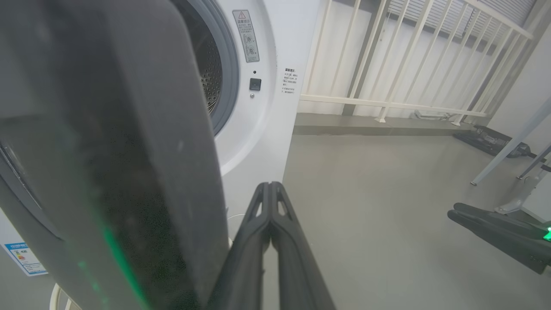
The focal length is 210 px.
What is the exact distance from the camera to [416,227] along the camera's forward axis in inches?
31.22

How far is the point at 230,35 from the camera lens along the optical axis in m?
0.350

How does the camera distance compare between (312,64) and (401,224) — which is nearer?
(401,224)

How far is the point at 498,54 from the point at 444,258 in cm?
181.2

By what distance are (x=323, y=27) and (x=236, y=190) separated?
3.813ft

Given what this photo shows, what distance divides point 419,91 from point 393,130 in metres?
0.339

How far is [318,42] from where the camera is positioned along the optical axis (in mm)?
1248

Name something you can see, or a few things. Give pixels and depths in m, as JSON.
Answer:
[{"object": "grey sticker", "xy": [246, 36], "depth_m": 0.356}, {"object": "low grey kerb", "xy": [370, 129], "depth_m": 1.554}, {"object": "pale panelled wall", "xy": [330, 55], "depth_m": 1.355}]

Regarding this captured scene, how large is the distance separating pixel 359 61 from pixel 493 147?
52.77 inches

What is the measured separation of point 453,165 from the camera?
1347mm

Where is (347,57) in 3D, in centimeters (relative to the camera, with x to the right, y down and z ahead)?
(47.1, -60.4, 137.1)

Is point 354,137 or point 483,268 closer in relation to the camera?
point 483,268

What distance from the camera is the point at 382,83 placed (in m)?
1.451

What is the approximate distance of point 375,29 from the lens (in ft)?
4.051

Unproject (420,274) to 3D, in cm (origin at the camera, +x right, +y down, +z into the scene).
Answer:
(43.6, 37.1, 62.0)

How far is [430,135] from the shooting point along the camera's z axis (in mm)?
1790

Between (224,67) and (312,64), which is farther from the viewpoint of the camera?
(312,64)

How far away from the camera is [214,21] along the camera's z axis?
0.328 metres
